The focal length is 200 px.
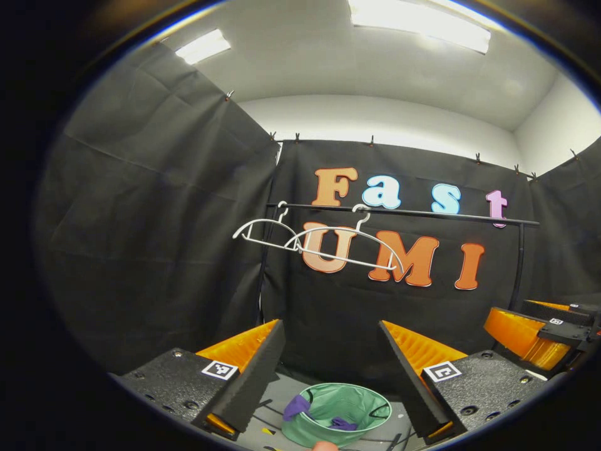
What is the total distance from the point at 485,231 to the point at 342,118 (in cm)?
223.1

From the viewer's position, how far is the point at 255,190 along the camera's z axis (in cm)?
126.5

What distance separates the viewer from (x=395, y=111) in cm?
196.1

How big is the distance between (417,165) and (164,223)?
55.86 inches

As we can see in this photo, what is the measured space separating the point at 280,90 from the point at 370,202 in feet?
8.551

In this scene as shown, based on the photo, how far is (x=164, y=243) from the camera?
2.240 feet

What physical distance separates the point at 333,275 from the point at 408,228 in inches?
20.33

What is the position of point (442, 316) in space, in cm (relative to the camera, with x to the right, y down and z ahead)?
(74.5, 56.9, 77.4)

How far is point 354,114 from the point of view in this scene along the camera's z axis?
2.155m

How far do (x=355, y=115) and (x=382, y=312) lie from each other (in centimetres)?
248.3

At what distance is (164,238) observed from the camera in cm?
68.5

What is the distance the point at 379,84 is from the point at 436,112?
854 millimetres

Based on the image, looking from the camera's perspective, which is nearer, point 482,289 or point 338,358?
point 482,289

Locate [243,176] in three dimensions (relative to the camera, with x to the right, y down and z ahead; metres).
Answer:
(-0.354, -0.332, 1.162)

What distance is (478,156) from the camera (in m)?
0.874

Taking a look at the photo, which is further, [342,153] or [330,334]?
[342,153]

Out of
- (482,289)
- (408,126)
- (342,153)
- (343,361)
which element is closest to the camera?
(482,289)

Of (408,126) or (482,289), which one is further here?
(408,126)

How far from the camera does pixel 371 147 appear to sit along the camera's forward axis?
122.6 cm

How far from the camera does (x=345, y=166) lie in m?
1.253

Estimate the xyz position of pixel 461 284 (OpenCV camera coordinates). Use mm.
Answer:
(848, 369, 771)

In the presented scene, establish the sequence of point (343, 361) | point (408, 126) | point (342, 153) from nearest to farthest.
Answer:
point (343, 361), point (342, 153), point (408, 126)

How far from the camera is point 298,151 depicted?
1427 mm
